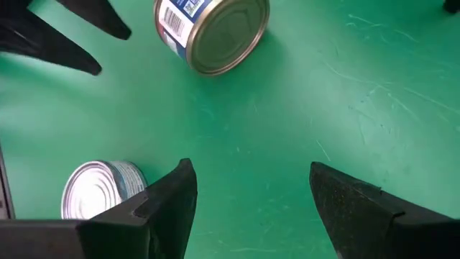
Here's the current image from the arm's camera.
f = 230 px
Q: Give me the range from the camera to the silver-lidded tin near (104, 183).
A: 21.9 centimeters
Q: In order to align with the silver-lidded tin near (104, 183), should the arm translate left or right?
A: left
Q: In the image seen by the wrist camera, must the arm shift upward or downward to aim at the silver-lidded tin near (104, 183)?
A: down
